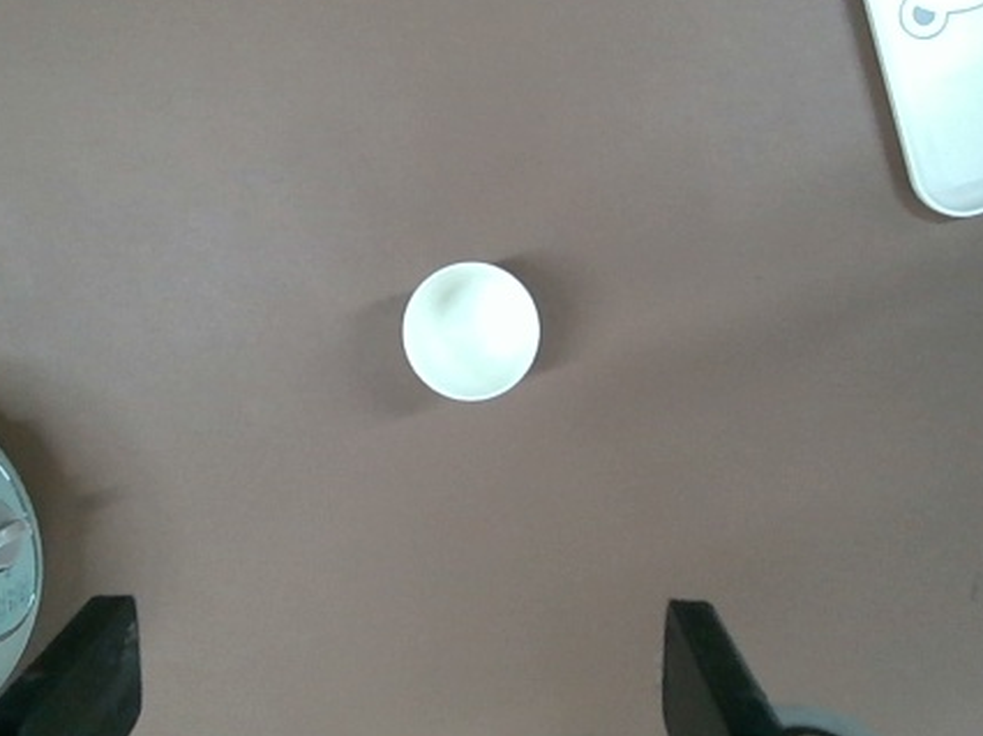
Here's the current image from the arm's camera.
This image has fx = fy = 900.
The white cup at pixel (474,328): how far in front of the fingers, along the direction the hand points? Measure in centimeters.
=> 40.0 cm.
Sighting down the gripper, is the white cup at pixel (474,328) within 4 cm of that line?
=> Yes.
